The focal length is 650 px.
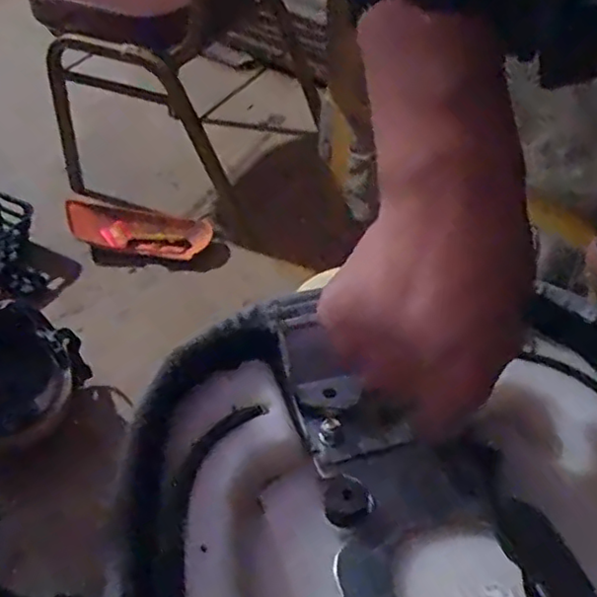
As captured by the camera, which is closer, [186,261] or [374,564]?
[374,564]

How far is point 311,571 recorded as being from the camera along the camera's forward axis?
10.86 inches

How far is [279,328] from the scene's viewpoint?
32.9 centimetres

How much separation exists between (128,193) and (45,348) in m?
0.72

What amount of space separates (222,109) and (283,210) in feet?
1.22

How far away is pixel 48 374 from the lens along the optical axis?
1.00 metres

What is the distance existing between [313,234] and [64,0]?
26.62 inches

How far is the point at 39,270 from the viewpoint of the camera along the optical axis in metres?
1.31

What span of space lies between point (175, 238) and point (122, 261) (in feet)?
0.39

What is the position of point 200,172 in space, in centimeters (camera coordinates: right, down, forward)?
(-26.0, -33.6, 170.7)

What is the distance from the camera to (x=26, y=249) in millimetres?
1297

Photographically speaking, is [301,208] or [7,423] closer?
[7,423]

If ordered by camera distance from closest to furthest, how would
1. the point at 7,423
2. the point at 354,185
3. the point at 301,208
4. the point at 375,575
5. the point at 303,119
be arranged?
the point at 375,575, the point at 7,423, the point at 354,185, the point at 301,208, the point at 303,119

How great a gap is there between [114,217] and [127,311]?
197 millimetres

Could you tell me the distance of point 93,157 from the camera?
4.869 feet

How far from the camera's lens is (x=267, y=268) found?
1.45 meters

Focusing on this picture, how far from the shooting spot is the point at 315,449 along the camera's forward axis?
31.3 cm

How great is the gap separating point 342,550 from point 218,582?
0.06 m

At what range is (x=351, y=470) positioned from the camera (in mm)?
309

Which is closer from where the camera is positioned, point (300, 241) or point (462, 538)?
point (462, 538)

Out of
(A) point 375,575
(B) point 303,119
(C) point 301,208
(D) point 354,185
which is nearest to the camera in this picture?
(A) point 375,575

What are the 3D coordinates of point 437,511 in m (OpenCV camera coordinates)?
(0.064, 0.098, 0.300)

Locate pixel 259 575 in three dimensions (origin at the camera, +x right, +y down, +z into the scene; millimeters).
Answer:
(-17, 118, 273)
